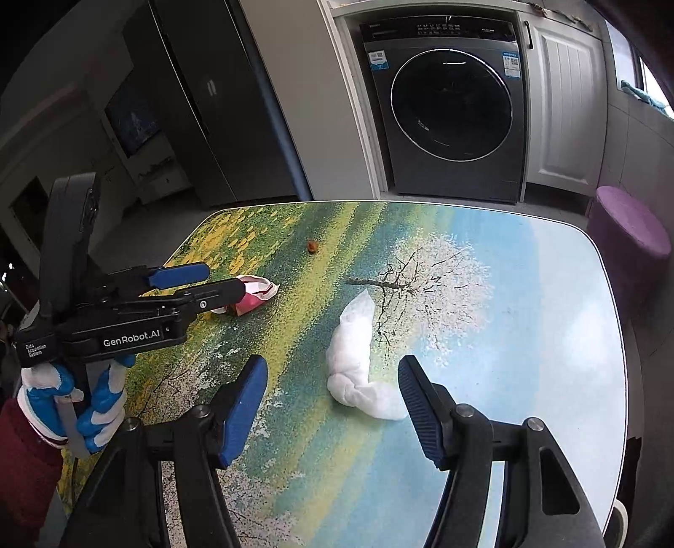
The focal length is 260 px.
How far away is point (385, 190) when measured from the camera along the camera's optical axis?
117.6 cm

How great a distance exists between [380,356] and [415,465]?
7.8 cm

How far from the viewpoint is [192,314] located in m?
0.147

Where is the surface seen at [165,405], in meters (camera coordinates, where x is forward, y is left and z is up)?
(0.190, 0.157, -0.105)

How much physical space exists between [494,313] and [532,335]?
0.117 feet

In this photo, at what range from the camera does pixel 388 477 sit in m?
0.119

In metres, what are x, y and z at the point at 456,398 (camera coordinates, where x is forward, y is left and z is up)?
(0.138, -0.077, -0.065)

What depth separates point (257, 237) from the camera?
0.322 m

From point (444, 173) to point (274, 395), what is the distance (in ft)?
3.608

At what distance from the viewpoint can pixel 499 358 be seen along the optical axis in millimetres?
143

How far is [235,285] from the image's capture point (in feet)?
0.591

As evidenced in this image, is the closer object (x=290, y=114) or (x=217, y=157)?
(x=290, y=114)

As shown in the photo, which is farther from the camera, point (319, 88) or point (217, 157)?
point (217, 157)

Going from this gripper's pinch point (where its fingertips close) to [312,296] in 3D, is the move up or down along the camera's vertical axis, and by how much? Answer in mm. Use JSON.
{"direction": "up", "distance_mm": 34}

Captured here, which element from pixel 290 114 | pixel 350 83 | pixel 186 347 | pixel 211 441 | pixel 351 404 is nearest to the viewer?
pixel 211 441

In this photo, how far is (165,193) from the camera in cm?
232.9

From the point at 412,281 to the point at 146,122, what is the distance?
10.161 ft

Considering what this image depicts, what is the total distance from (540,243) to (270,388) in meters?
0.274

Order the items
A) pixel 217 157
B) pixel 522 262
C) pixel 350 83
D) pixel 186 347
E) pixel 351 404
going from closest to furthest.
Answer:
pixel 351 404
pixel 522 262
pixel 186 347
pixel 350 83
pixel 217 157

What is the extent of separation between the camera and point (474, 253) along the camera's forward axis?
206 mm

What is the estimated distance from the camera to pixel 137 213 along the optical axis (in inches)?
110.74

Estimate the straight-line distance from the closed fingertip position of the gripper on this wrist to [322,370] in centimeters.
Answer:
5.3

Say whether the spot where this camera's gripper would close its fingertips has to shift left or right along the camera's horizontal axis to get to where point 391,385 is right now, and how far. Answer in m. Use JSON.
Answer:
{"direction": "right", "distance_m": 0.036}

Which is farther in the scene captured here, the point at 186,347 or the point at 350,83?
the point at 350,83

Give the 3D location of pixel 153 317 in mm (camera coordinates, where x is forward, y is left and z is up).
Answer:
(113, 95, -13)

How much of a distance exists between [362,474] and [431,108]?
1.085 m

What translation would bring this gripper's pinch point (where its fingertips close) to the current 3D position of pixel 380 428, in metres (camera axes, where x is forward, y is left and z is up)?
(0.012, -0.028, -0.045)
